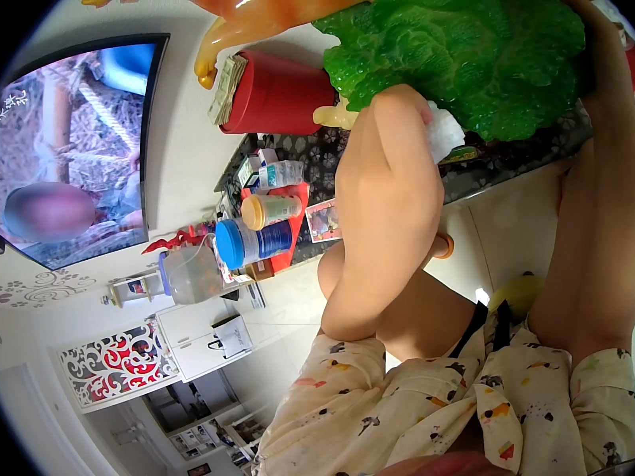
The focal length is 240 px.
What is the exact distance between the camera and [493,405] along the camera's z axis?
0.467 ft

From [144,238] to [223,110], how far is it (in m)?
0.893

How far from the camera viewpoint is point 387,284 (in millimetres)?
171

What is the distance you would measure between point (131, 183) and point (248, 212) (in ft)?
1.316

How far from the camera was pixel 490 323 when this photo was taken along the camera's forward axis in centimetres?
37.1

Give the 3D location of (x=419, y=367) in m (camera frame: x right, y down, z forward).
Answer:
(0.131, 0.171, 0.268)

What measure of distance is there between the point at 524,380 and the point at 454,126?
0.278 metres

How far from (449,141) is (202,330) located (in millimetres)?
2519

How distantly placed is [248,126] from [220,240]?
0.313m

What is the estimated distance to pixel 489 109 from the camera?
0.372 feet

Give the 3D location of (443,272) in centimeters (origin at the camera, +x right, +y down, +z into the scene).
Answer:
(40.5, 10.9, 70.8)

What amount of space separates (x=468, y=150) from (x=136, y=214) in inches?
38.82

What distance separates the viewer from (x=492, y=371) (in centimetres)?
20.3

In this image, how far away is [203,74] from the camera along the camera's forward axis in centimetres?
13.8

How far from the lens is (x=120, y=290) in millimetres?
1783

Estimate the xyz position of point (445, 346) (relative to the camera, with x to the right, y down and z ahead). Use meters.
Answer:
(0.231, 0.198, 0.369)

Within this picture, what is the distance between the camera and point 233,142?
0.710 meters

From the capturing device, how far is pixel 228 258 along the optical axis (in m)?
0.571
